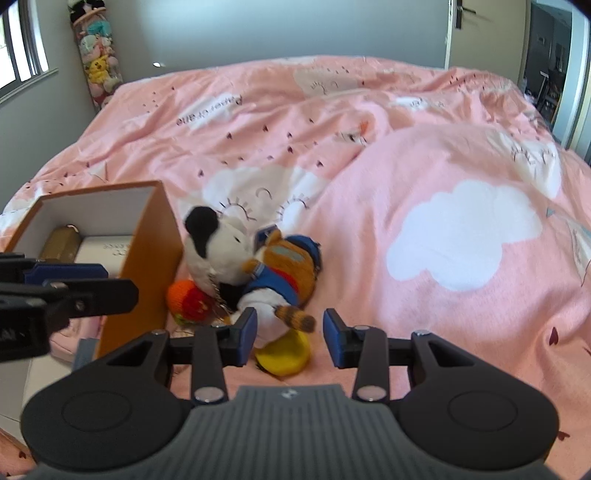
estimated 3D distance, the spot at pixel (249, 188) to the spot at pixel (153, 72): 189.5 centimetres
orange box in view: yes
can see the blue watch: no
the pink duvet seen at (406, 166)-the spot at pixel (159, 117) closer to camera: the pink duvet seen at (406, 166)
